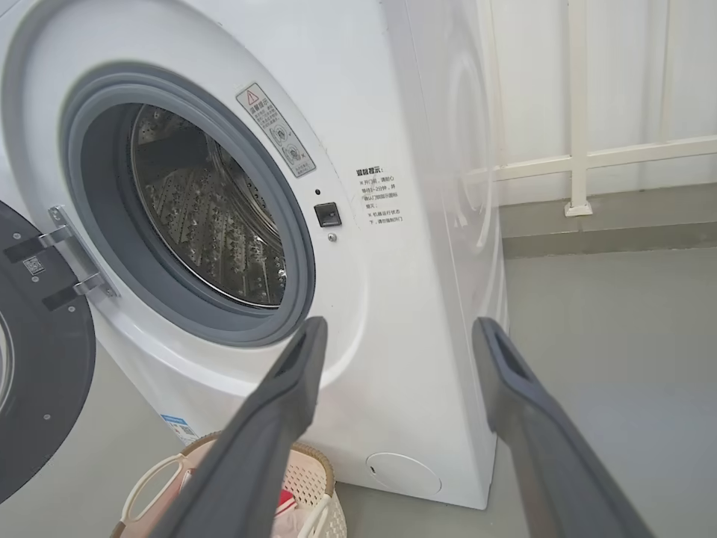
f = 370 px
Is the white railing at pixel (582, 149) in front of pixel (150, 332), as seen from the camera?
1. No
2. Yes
1
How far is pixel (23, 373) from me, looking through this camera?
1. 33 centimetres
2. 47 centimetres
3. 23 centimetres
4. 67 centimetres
2
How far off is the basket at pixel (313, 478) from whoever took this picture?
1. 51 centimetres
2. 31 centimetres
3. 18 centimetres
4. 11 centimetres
1
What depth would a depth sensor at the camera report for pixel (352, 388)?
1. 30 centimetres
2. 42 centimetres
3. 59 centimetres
2
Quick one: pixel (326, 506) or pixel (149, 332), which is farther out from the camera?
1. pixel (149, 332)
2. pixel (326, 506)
1
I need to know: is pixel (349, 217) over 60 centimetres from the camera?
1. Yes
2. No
2
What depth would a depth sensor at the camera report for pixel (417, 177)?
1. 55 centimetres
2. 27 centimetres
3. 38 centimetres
2
